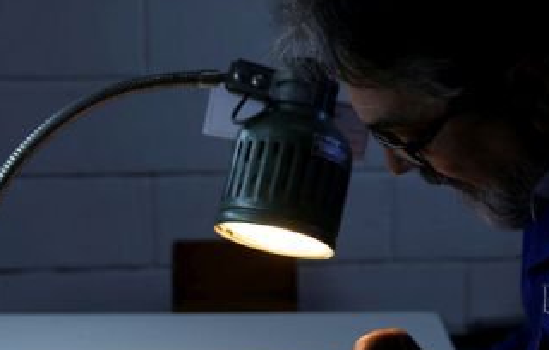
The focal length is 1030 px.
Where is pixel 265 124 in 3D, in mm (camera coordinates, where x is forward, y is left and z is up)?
(1080, 10, 52)

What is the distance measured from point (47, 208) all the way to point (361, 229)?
73 centimetres

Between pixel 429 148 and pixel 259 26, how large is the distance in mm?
1357

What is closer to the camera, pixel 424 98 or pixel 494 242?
pixel 424 98

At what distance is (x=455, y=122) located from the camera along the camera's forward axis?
3.34 ft

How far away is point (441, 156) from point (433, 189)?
140 cm

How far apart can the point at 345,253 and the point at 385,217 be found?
13 centimetres

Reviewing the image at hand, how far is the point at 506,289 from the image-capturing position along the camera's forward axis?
8.11 feet

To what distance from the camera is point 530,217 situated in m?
1.09

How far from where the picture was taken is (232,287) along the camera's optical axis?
2258mm

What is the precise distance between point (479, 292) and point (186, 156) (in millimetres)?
775

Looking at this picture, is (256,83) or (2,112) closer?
(256,83)

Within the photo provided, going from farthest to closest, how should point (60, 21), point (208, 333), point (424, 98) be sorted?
point (60, 21) → point (208, 333) → point (424, 98)

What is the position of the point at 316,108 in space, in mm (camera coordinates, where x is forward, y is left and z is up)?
(1084, -44, 69)

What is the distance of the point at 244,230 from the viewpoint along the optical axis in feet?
3.70

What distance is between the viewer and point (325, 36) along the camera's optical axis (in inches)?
40.2

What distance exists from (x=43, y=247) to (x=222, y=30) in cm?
65

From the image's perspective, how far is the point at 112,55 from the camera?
7.75 feet

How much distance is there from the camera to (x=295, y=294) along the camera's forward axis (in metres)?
2.27

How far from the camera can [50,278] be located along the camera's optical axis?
7.99ft

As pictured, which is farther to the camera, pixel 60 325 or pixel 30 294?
pixel 30 294

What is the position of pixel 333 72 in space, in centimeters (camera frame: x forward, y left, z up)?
(106, -6, 10)

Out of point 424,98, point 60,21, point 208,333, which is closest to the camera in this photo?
point 424,98
